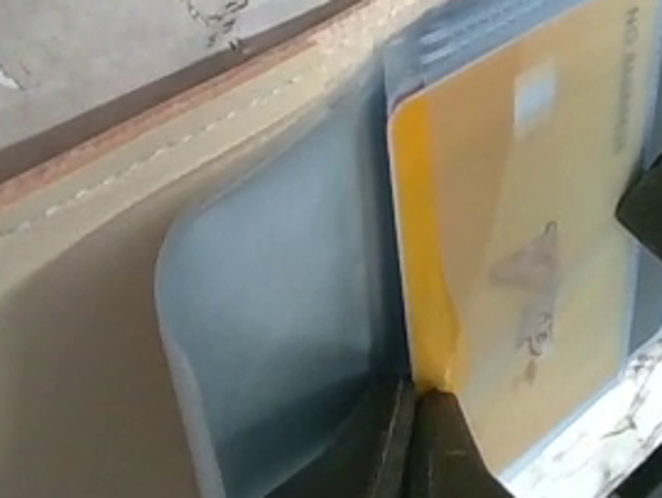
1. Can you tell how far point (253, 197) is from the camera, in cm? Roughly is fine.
Around 11 cm
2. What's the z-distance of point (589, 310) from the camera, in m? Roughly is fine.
Around 0.17 m
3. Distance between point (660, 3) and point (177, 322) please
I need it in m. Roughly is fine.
Around 0.09 m
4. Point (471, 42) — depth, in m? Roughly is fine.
Around 0.12 m
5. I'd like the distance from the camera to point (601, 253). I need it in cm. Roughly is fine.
Around 16 cm
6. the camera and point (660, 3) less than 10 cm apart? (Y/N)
N
